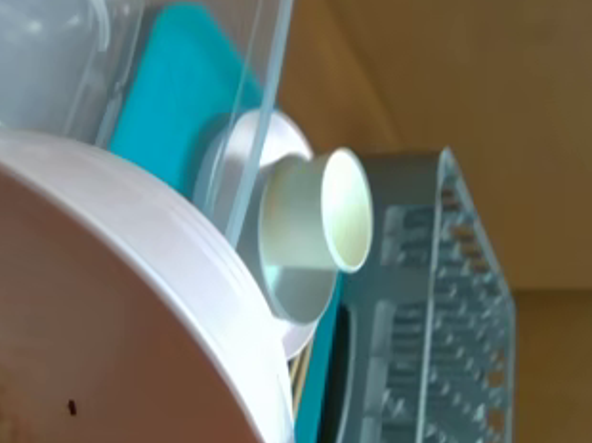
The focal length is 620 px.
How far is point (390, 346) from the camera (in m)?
0.548
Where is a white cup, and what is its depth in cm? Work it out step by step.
Pixel: (317, 216)
Edges: (313, 267), (321, 157)
Size in the image = √((321 − 313)² + (267 − 157)²) = 110 px
True size ≈ 6.8 cm
Depth = focal length × true size ÷ size in the image = 620 × 6.8 ÷ 110 = 38.3 cm
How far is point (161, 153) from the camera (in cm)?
37.4
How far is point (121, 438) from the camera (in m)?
0.136
